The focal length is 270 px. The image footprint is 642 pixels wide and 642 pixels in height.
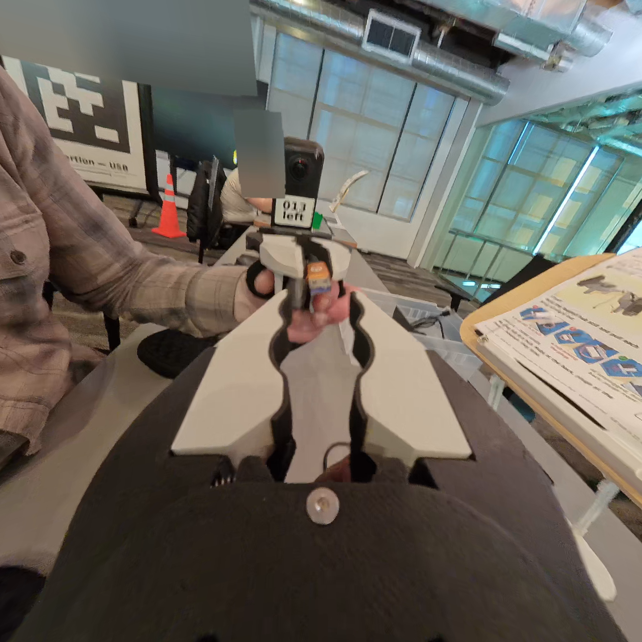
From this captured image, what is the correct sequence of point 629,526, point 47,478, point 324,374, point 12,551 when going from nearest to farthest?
1. point 12,551
2. point 47,478
3. point 324,374
4. point 629,526

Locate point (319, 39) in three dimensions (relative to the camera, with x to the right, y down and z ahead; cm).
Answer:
(-2.6, -401.9, 384.7)

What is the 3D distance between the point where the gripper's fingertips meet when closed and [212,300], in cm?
22.5

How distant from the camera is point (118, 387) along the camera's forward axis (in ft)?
1.22

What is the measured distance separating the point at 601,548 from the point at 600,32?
172.35 inches

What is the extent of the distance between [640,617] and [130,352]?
703 millimetres

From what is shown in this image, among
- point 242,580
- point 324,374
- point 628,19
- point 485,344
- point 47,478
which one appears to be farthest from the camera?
point 628,19

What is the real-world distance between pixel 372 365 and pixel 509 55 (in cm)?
586.1

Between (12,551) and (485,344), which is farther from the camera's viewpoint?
(485,344)

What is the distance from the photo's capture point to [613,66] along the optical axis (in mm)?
2516

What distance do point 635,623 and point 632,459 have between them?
21.7 cm

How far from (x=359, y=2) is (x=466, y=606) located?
5.35 m

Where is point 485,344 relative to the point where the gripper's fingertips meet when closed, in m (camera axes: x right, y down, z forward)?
(0.215, 0.046, 0.201)

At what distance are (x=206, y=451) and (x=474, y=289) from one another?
5.30m

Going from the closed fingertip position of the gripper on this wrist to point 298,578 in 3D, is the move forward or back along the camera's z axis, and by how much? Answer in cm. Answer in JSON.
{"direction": "back", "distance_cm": 11.1}

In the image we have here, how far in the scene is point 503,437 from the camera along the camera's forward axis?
66 millimetres

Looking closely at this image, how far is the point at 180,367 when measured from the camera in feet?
1.34

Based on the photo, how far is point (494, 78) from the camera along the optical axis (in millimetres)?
3735

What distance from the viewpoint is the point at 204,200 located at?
199.7 cm

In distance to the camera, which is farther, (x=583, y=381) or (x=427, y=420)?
(x=583, y=381)

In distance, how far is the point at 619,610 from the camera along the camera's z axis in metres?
0.28

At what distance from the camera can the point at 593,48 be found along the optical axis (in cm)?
263.4

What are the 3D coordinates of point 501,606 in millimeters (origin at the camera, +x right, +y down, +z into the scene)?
(26, 41, 39)

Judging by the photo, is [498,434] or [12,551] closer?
[498,434]

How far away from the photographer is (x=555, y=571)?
0.04 metres

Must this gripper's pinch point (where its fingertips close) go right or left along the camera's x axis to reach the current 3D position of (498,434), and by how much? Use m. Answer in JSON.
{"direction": "right", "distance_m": 0.044}

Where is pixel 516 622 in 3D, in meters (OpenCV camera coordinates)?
(0.028, 0.042, 0.038)
